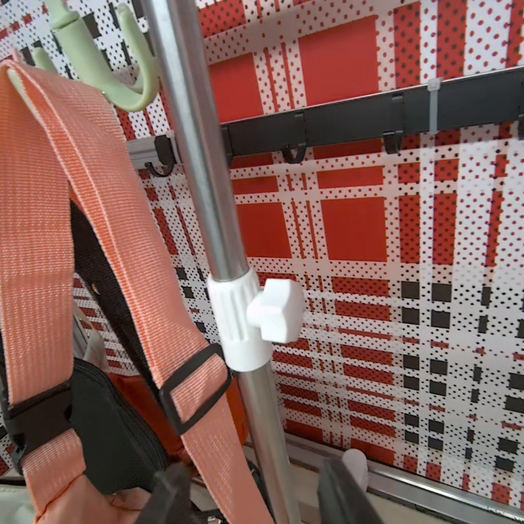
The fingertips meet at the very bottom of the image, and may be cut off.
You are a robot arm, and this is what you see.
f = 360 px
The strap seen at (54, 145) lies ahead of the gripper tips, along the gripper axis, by 10.5cm.
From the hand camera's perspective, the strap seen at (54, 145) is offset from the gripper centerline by 7.1cm up.
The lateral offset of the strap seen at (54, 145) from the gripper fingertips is 8.9cm to the left.
